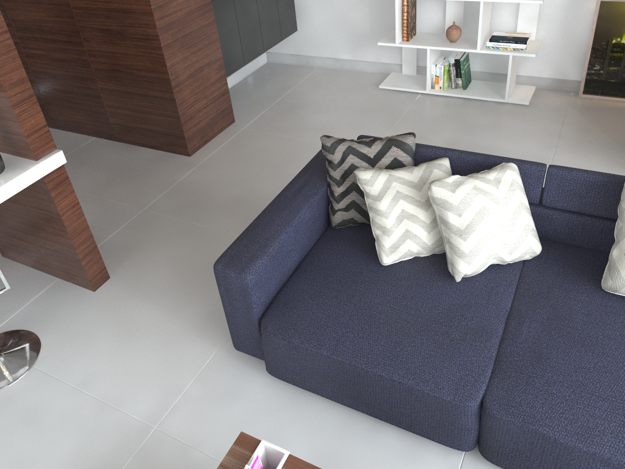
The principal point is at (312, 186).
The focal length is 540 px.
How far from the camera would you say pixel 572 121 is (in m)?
3.63

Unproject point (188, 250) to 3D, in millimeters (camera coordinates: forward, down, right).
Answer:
(2885, 341, -665)

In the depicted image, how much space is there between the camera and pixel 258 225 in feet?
7.09

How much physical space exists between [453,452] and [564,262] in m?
0.83

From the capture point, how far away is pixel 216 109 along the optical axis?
390cm

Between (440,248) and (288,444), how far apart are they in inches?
36.5

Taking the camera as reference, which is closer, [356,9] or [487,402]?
[487,402]

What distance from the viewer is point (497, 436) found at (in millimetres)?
1677

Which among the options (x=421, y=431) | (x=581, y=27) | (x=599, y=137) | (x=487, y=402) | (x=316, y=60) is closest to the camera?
(x=487, y=402)

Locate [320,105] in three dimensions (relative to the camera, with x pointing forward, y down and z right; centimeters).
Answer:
(423, -63, 6)

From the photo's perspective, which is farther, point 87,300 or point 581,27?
point 581,27

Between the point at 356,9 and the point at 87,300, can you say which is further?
the point at 356,9

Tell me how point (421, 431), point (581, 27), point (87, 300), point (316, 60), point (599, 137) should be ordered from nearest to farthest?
point (421, 431) < point (87, 300) < point (599, 137) < point (581, 27) < point (316, 60)

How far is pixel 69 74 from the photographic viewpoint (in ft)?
12.7

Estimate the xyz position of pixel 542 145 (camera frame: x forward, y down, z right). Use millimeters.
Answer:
(3420, -262, 1462)

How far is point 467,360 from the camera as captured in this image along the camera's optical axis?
1.78 m

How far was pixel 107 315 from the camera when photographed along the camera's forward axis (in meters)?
2.54

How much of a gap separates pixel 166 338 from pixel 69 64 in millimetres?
2352

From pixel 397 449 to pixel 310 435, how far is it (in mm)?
311

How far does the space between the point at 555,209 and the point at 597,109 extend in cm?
198

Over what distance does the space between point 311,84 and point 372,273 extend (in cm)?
275

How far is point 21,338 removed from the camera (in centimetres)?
245

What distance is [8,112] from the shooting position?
2162 mm
